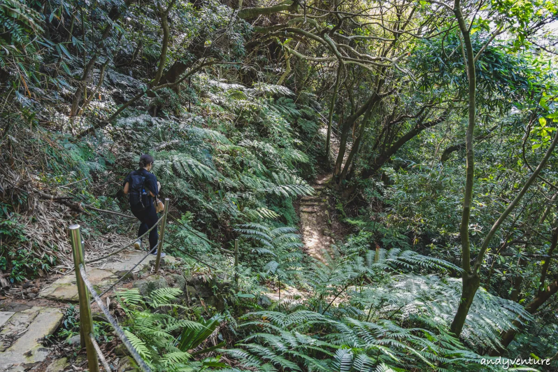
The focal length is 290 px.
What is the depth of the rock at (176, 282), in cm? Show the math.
Edges: (166, 280), (185, 280)
True size ~ 22.9 cm
Apparent size = 185 - 166 = 19 px
Depth = focal length * true size / apparent size = 290 * 22.9 / 19 = 349.5 cm
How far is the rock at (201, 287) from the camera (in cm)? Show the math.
Edges: (200, 275), (205, 297)
True size ~ 29.8 cm
Apparent size = sqrt((205 - 200)**2 + (297 - 275)**2) = 23 px
Depth = focal length * true size / apparent size = 290 * 29.8 / 23 = 375.7 cm
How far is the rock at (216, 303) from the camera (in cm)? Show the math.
Edges: (205, 301), (224, 301)
True size ~ 25.0 cm
Apparent size = 224 - 205 = 19 px
Depth = focal length * true size / apparent size = 290 * 25.0 / 19 = 381.6 cm
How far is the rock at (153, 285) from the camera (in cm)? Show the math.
Edges: (133, 287), (163, 276)
True size ~ 33.1 cm
Apparent size = sqrt((163 - 133)**2 + (287 - 276)**2) = 32 px
Depth = focal length * true size / apparent size = 290 * 33.1 / 32 = 300.0 cm
